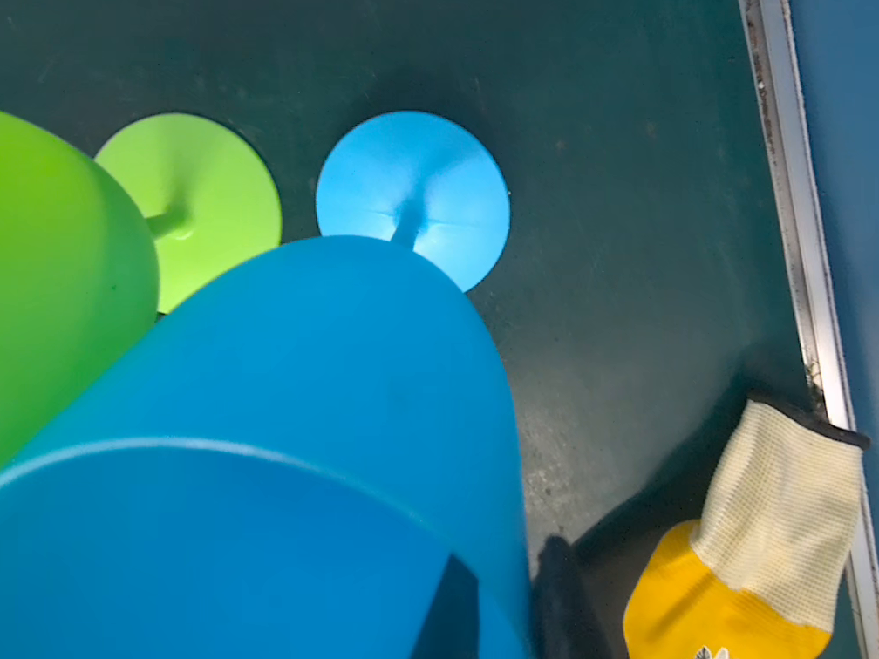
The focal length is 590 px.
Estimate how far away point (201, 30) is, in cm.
22.2
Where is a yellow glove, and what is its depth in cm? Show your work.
Position in the image: (733, 595)
Opposite edges: (652, 556), (825, 645)
Apparent span = sqrt((825 - 652)^2 + (645 - 556)^2) = 195 px
Physical span: about 8.3 cm
Distance from the camera = focal length * physical span / apparent span = 590 * 8.3 / 195 = 25.1 cm
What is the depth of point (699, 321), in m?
0.26
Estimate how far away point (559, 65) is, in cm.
23.5
